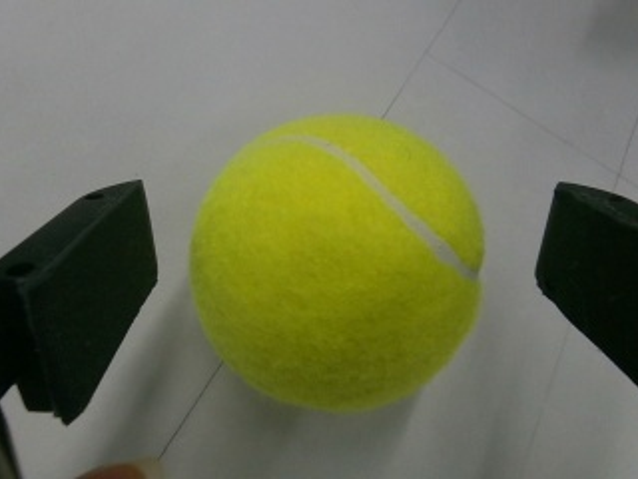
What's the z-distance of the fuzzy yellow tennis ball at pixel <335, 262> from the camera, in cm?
Depth: 7.0 centimeters.
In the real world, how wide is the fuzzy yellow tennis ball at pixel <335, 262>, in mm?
The fuzzy yellow tennis ball at pixel <335, 262>: about 56 millimeters.
